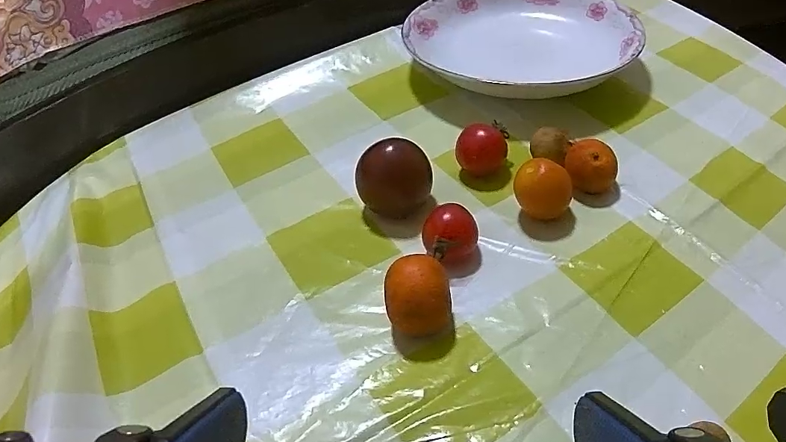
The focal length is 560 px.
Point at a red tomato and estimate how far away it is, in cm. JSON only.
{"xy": [451, 229], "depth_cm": 27.2}
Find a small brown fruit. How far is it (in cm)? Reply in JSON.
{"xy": [550, 141], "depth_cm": 31.4}
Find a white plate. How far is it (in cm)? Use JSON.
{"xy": [504, 36], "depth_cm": 43.0}
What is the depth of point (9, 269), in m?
0.337
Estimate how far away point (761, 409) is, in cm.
20.4
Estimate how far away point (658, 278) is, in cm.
26.1
